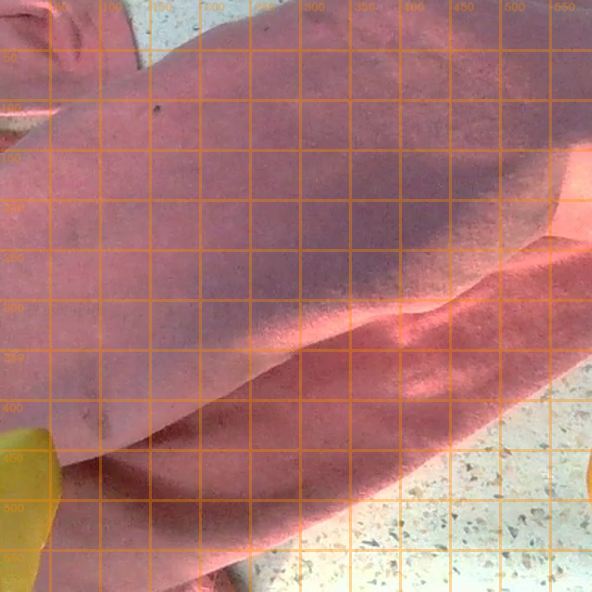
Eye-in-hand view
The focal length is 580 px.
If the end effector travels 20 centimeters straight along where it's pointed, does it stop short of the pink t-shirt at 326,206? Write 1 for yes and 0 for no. 0
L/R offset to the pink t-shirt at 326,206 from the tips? Right 0.2 centimeters
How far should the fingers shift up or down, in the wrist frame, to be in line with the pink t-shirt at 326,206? Up 1.2 centimeters
